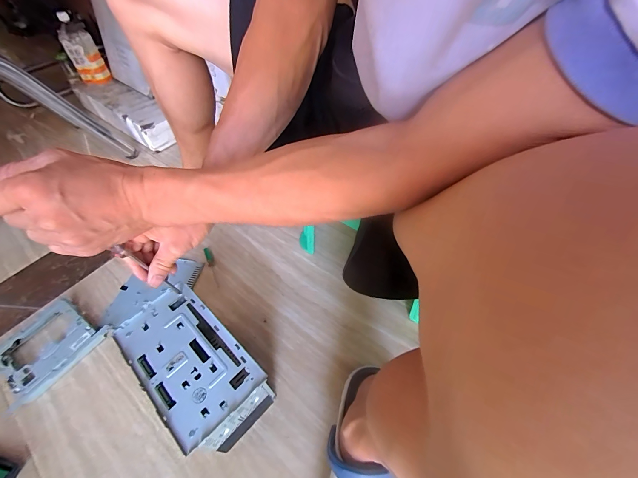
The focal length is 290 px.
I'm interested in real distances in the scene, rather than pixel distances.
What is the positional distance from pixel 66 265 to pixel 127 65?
2.411 feet

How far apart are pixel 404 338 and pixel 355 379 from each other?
0.129 meters

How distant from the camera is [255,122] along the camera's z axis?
13.49 inches

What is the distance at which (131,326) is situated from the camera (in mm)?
395

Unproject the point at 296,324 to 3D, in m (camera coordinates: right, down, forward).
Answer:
(-0.044, 0.167, 0.553)

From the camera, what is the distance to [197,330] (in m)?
0.389

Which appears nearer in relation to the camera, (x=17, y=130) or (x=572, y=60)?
(x=572, y=60)

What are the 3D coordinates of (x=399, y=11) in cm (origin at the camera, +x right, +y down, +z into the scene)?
(4.9, -13.8, 17.7)

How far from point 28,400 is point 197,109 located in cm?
56.7

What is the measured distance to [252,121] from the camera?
343 millimetres

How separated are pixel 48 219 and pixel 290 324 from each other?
0.406 metres

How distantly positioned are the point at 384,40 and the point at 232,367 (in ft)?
1.206

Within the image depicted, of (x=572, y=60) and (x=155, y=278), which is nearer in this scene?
(x=572, y=60)

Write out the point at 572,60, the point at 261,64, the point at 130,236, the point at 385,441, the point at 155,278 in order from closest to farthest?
the point at 572,60 < the point at 385,441 < the point at 130,236 < the point at 261,64 < the point at 155,278

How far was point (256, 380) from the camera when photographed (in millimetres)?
348

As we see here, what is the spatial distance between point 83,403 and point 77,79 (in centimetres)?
123.6

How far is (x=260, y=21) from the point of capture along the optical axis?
0.309 m

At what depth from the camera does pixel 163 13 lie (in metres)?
0.386

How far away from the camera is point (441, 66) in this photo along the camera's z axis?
160mm

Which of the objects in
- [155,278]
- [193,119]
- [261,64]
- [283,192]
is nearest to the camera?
[283,192]

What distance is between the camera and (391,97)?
20.2 centimetres

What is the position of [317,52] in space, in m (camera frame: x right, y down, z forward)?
(-0.001, -0.216, 0.337)

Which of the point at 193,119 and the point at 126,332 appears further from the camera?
the point at 193,119
